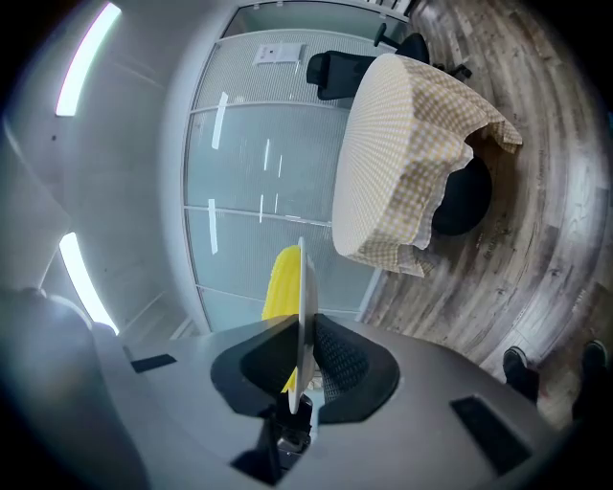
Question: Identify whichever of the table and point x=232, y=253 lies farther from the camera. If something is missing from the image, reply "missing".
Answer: Point x=232, y=253 lies farther out.

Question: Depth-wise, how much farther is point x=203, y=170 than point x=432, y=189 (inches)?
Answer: 37.5 inches more distance.

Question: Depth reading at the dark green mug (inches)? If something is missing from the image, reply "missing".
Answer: missing

